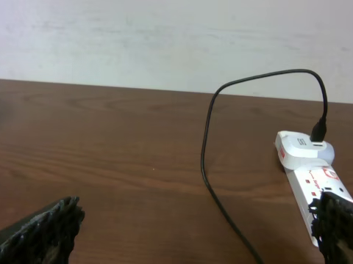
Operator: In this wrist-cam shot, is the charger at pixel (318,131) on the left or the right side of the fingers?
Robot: right
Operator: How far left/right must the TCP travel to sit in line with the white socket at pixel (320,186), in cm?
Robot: right 15.8 cm
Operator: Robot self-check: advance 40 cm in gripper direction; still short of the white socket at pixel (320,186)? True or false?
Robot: false
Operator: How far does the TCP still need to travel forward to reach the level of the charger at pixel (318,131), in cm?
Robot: about 23.6 cm
